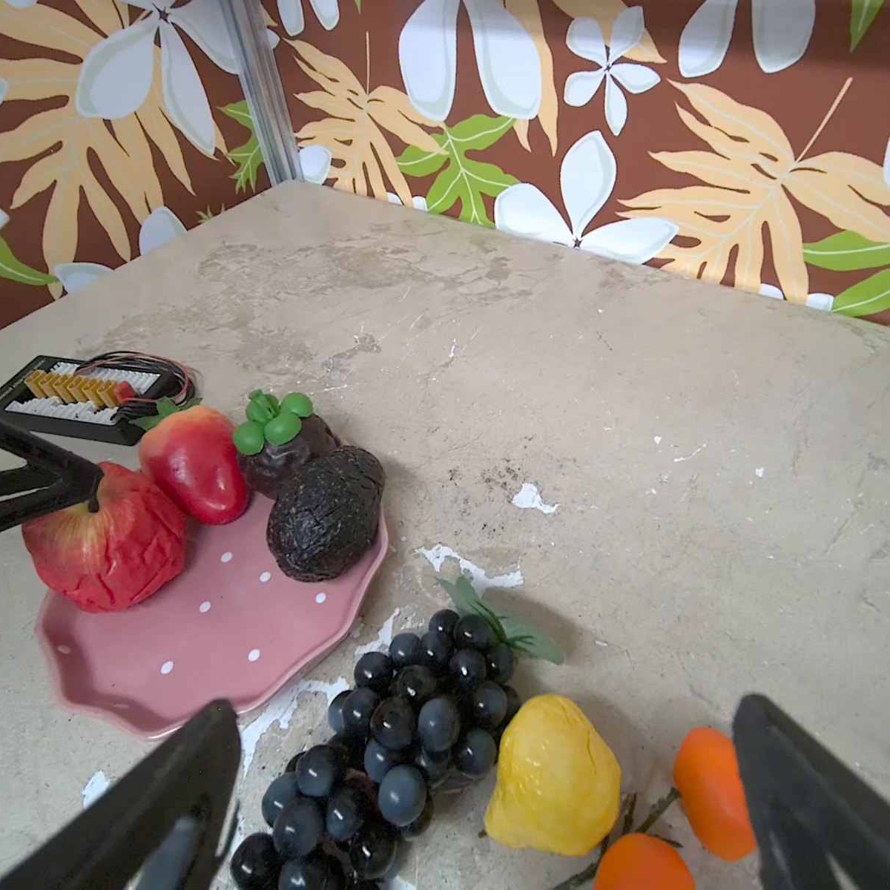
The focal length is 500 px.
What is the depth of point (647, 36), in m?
0.456
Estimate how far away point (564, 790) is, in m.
0.193
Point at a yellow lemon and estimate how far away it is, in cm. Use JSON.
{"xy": [553, 777], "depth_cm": 19.5}
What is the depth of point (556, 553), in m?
0.318
